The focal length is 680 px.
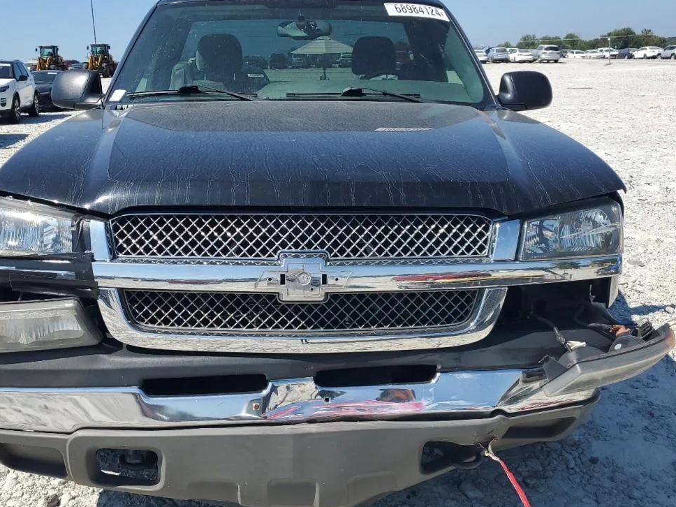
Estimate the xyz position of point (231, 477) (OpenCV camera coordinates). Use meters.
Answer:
(-0.30, 0.63, 1.92)

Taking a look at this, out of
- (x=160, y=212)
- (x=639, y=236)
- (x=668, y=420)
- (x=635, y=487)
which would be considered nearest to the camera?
(x=160, y=212)

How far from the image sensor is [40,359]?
1884mm

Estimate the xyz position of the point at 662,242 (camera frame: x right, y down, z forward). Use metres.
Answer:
(2.71, -0.09, 5.85)

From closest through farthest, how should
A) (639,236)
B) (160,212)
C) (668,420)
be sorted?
(160,212), (668,420), (639,236)

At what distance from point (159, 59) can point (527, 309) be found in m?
2.26

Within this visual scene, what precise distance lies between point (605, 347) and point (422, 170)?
753mm

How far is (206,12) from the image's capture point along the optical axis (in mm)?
3597

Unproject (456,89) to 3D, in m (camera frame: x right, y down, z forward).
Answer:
(0.58, -0.80, 3.35)

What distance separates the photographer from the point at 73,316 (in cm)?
187

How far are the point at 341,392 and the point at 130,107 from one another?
1.74 meters

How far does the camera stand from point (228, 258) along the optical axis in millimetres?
1853

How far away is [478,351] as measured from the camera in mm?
1997

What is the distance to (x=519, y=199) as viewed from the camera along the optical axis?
6.65 feet

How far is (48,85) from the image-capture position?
65.5 ft

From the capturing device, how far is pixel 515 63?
2305 inches

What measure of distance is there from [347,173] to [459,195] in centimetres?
33

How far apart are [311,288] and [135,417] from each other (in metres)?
0.60

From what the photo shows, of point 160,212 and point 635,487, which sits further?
point 635,487

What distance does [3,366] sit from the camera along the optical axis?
1882 mm

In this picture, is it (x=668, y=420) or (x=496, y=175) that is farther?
(x=668, y=420)

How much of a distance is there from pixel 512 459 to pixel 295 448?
138 centimetres

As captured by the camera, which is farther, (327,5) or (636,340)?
(327,5)
